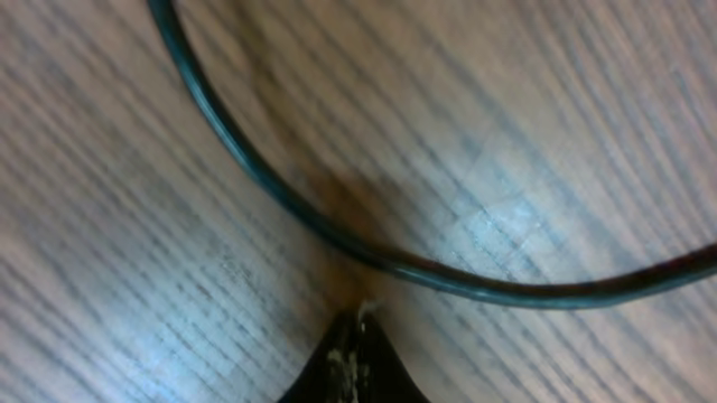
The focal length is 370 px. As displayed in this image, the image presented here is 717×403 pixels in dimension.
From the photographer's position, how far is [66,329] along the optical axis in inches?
3.79

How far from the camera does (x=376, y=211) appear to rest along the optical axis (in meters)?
0.093

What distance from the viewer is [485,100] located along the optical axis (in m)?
0.089

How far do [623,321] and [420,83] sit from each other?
0.289ft

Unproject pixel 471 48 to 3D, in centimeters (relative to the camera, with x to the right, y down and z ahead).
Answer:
(2.7, -3.7, 8.7)

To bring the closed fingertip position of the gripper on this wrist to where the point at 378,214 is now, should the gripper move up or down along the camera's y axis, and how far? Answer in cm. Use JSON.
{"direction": "up", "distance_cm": 3.1}

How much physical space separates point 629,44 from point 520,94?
0.029m

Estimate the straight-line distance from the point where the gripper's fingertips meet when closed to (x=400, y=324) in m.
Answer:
0.013

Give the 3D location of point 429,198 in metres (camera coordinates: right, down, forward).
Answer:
(0.018, -0.001, 0.093)

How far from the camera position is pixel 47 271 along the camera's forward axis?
9.3 cm

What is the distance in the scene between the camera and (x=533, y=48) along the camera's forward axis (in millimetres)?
87

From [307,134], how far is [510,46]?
0.053 m

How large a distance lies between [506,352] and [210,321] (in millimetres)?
83

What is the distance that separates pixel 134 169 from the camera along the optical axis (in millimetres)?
89

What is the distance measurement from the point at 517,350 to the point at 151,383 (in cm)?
10.3

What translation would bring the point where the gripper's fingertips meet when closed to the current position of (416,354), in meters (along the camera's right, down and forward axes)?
(0.017, 0.009, 0.006)

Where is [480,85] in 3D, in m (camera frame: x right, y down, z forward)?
(0.029, -0.029, 0.089)

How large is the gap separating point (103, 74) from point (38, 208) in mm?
38

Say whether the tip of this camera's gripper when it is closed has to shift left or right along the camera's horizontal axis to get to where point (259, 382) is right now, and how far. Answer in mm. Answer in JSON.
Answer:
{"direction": "left", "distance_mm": 27}

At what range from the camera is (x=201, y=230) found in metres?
0.093

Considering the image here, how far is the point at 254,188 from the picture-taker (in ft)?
0.299

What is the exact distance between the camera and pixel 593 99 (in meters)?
0.090
